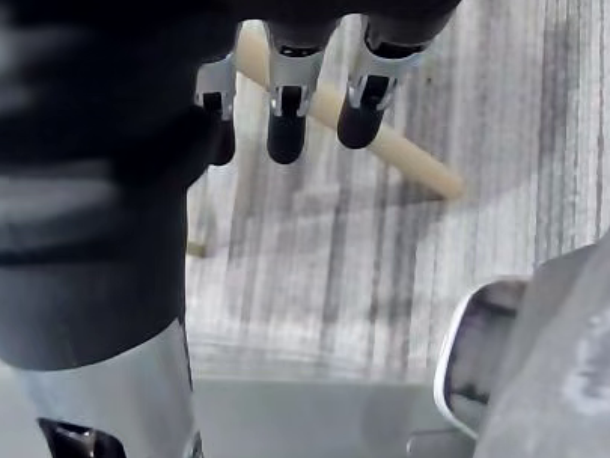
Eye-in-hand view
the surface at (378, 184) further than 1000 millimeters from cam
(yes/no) no
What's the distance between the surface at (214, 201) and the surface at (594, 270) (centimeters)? 78.0 centimeters
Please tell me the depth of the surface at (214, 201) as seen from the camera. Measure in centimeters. 82.6 centimeters
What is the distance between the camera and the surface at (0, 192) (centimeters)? 4.6 centimeters
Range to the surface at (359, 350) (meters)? 0.562 meters
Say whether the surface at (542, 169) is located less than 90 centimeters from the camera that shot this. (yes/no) yes
